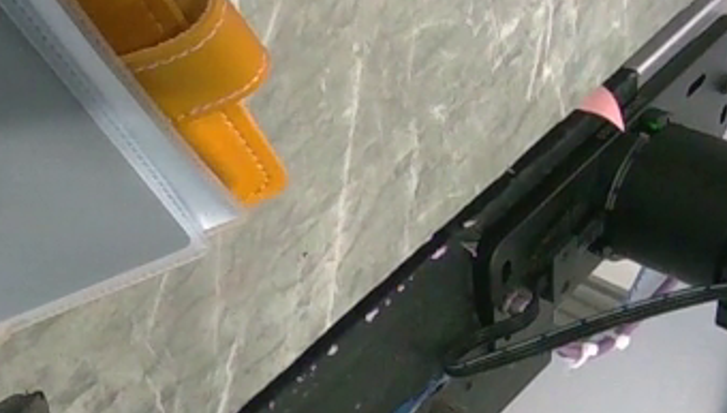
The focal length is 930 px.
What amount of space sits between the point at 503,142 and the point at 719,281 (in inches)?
4.21

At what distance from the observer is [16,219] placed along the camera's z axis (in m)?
0.18

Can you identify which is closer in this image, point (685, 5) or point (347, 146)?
point (347, 146)

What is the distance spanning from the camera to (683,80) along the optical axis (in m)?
0.44

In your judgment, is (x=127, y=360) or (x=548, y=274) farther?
(x=548, y=274)

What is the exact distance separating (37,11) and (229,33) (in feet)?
0.11

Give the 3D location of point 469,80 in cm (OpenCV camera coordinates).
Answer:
(3.5, -4.2, 32.6)

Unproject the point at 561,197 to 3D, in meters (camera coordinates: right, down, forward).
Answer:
(0.079, -0.002, 0.388)

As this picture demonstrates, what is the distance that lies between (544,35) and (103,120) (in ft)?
0.74

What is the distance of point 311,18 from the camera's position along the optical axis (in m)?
0.26

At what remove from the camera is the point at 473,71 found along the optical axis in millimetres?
328

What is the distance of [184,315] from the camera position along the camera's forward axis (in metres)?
0.26

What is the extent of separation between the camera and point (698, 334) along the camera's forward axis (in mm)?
645

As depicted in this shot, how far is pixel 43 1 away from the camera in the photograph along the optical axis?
5.68 inches

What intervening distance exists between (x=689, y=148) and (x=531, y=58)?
0.303 feet

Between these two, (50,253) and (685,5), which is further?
(685,5)

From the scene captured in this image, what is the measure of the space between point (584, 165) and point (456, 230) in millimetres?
70

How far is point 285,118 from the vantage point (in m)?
0.26

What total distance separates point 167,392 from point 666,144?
24.3 centimetres

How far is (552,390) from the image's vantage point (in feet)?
1.60

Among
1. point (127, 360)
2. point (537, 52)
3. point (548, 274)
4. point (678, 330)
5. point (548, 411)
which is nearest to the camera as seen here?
point (127, 360)

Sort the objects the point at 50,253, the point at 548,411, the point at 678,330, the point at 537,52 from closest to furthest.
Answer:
the point at 50,253, the point at 537,52, the point at 548,411, the point at 678,330

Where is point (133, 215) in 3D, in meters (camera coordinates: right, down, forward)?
(-0.046, 0.002, 0.181)
